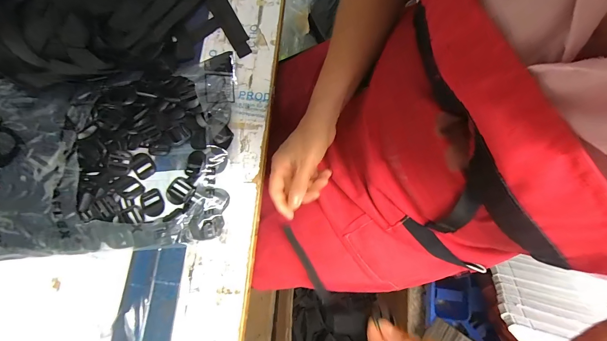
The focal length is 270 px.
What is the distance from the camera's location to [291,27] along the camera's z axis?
0.792 metres

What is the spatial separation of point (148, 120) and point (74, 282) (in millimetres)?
250

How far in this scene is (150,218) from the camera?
38.5 centimetres

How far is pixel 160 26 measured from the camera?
0.413 metres

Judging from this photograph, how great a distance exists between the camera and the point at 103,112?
0.387 m

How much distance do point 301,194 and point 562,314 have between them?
0.566 meters

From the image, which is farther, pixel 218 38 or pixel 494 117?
pixel 218 38

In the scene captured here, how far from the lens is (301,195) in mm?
350

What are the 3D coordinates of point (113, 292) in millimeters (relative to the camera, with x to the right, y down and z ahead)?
(-262, 167, 369)

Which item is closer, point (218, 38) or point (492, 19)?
point (492, 19)

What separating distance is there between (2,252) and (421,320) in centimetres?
114.5

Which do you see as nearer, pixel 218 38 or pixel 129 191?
pixel 129 191

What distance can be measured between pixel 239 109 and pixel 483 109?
325 mm

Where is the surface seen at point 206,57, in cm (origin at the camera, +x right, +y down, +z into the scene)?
(-16.0, -18.5, 44.1)

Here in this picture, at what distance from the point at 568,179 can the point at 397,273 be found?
0.287 metres

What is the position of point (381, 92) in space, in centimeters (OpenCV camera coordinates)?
(9.2, -9.2, 31.6)

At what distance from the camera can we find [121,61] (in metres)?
0.372

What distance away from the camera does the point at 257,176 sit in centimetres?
40.0

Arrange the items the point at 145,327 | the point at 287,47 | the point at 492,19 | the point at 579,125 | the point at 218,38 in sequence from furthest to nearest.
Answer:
the point at 287,47 → the point at 218,38 → the point at 145,327 → the point at 492,19 → the point at 579,125

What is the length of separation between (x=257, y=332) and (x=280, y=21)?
2.873 feet

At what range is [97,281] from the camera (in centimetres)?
37.5

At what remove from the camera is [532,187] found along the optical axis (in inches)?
7.42

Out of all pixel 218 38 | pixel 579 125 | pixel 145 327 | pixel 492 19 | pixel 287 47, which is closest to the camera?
pixel 579 125
